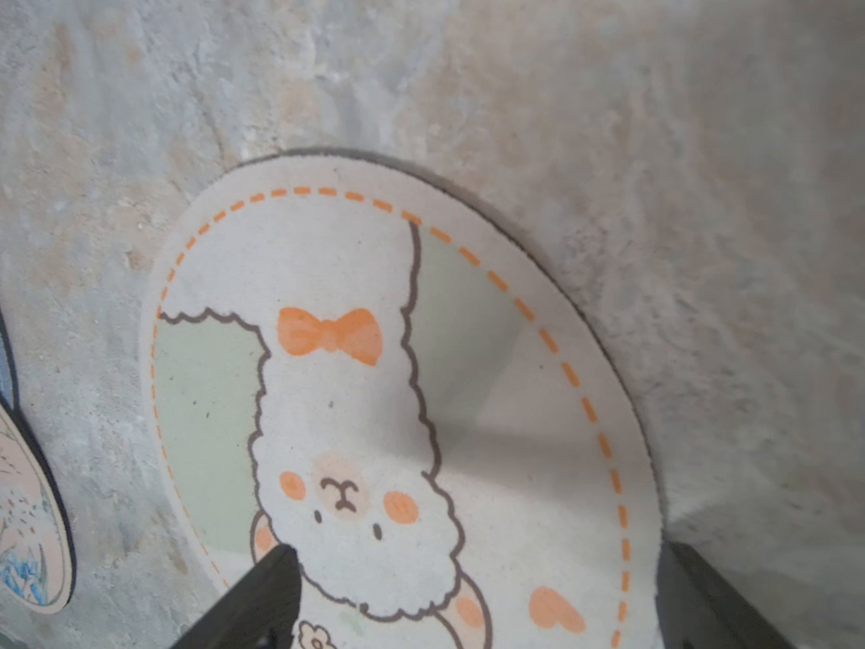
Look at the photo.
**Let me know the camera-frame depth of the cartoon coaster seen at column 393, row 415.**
118 mm

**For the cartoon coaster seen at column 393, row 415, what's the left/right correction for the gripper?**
left: 24 mm

